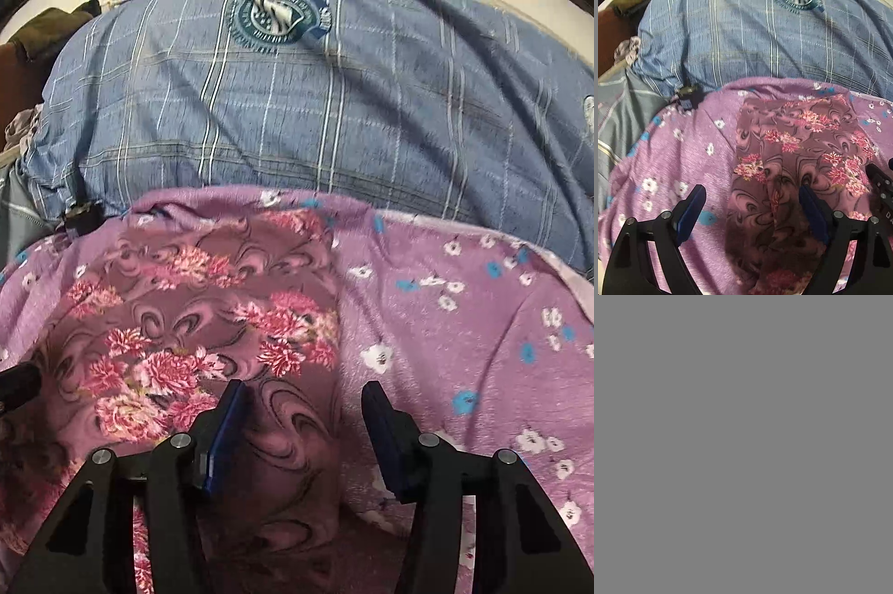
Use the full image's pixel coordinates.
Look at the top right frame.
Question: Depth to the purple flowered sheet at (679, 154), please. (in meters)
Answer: 0.210 meters, roughly.

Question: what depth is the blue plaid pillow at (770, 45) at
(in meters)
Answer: 0.259 meters, roughly.

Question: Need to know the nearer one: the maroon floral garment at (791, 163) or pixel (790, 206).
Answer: Pixel (790, 206) is the nearer one.

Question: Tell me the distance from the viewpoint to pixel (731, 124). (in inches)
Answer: Roughly 9.5 inches from the viewpoint.

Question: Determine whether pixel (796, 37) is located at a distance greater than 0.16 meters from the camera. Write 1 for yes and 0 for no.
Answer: 1

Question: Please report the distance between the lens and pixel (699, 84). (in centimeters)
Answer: Approximately 32.5 centimeters.

